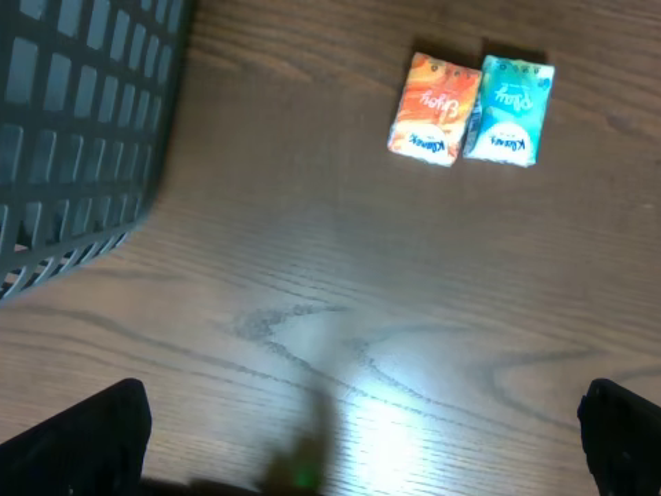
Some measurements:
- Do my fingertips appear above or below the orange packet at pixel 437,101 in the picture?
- below
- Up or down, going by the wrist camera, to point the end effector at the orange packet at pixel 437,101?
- up
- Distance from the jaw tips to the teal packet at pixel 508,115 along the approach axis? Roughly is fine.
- 0.26 m
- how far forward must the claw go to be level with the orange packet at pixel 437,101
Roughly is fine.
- 0.28 m
